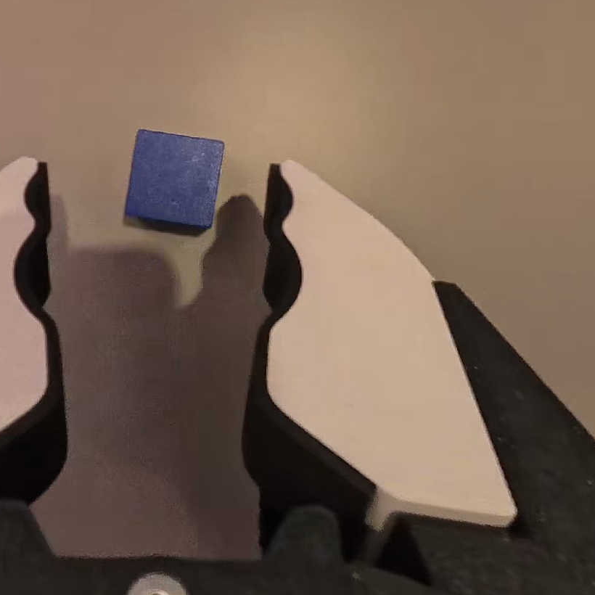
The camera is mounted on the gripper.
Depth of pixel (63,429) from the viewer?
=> Depth: 3.0 in.
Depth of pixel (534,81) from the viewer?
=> Depth: 7.7 in.
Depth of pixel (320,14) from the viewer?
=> Depth: 7.1 in.
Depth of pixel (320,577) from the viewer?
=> Depth: 2.3 in.
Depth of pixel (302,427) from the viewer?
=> Depth: 2.9 in.
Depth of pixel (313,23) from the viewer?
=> Depth: 7.1 in.
